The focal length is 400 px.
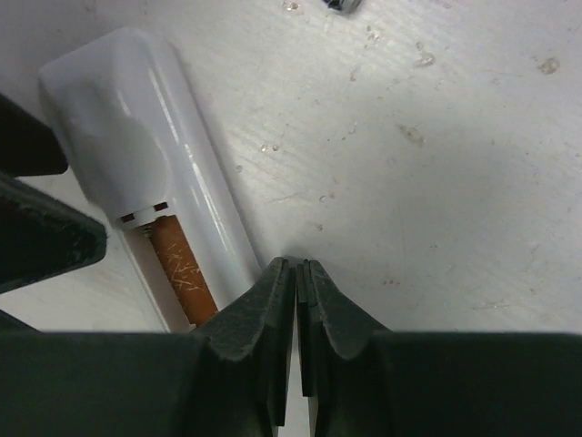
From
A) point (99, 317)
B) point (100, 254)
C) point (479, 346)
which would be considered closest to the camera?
point (479, 346)

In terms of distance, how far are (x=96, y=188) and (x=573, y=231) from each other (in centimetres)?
16.1

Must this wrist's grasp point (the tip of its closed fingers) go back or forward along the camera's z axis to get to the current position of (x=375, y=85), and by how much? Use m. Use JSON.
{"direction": "back", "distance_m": 0.022}

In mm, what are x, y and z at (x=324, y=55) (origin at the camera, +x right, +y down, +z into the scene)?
(11, -53, 128)

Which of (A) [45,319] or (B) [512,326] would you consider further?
(A) [45,319]

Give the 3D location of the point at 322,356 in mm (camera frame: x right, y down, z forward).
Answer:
(6, 26, 74)

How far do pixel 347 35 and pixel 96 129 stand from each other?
87 mm

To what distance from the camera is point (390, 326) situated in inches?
5.98

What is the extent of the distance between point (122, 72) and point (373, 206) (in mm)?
94

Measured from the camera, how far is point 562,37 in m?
0.114

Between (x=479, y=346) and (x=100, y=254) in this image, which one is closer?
(x=479, y=346)

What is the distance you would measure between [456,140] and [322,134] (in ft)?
0.145

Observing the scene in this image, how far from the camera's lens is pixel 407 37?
0.399ft

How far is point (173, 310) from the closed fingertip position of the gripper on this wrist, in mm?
51

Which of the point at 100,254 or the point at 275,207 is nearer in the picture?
the point at 100,254

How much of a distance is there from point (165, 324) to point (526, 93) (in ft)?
0.497

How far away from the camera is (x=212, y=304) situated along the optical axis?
0.152 m

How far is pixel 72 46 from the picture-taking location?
0.143m

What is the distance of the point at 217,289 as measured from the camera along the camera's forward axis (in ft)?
0.471

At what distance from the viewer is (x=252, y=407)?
6.2 cm

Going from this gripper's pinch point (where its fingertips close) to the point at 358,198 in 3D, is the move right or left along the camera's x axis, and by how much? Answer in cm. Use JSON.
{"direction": "right", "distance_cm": 2.3}

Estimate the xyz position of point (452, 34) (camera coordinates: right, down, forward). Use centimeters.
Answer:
(5.0, -5.7, 11.9)

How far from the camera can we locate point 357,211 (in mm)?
141

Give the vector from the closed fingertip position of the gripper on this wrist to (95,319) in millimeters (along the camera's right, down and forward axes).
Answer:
(-89, 27, 29)

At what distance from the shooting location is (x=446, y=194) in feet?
0.438

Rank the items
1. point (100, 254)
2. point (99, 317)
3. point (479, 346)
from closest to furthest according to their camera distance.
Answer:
point (479, 346) → point (100, 254) → point (99, 317)

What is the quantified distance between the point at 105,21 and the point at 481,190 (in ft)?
0.465
